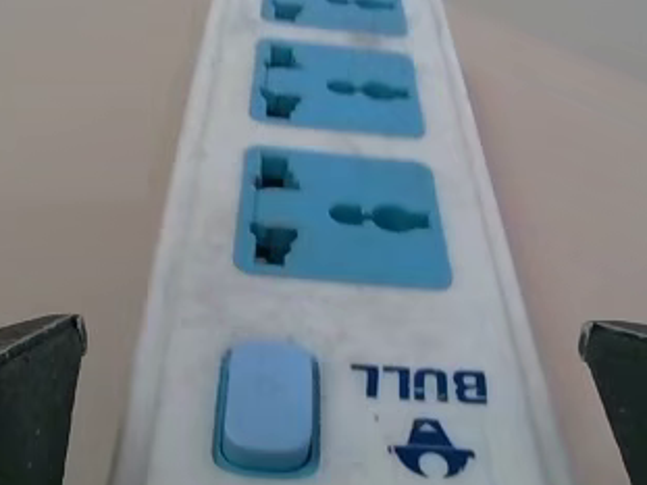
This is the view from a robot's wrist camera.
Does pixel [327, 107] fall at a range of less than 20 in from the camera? yes
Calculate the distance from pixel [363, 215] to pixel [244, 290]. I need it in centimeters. 2.9
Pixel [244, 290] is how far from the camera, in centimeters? 12.5
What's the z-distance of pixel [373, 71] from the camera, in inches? 7.1
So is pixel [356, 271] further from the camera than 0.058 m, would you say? yes
